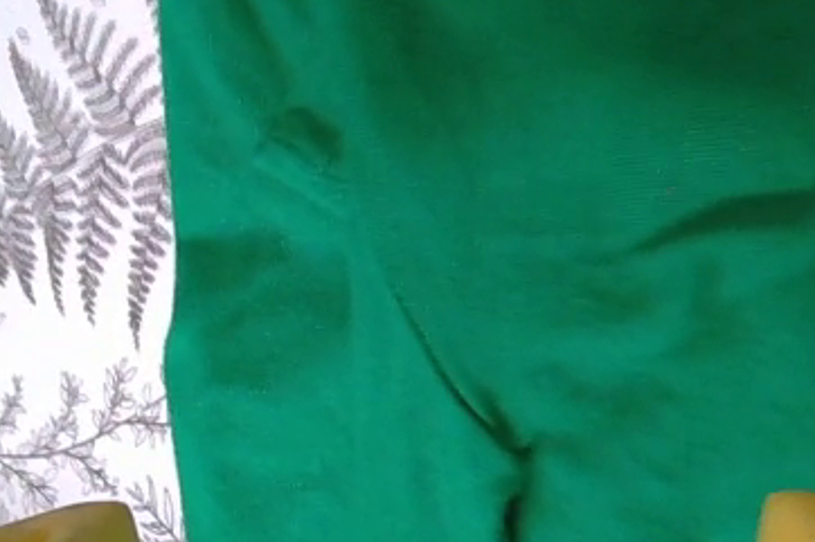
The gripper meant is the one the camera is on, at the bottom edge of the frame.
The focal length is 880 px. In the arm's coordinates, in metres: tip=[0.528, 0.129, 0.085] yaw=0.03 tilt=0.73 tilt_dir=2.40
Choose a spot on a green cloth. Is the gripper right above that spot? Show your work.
Green cloth: at (645, 23)
Spot straight below the gripper: (649, 429)
Error right in the picture ≈ 0.004 m
Error up in the picture ≈ 0.067 m
Picture right, in the arm's axes = (cos(yaw), sin(yaw)) = (cos(0.03), sin(0.03)) = (1.000, 0.030)
Picture up, in the arm's axes = (-sin(yaw), cos(yaw)) = (-0.030, 1.000)
Move = error right · picture right + error up · picture up = 0.004 · (1.000, 0.030) + 0.067 · (-0.030, 1.000) = (0.002, 0.067) m
Target = tip + move = (0.528, 0.129) + (0.002, 0.067) = (0.530, 0.196) m
Length of the move = √(0.002² + 0.067²) = 0.067 m
Lined up (within 0.02 m)? 0.067 ≥ 0.02, so no
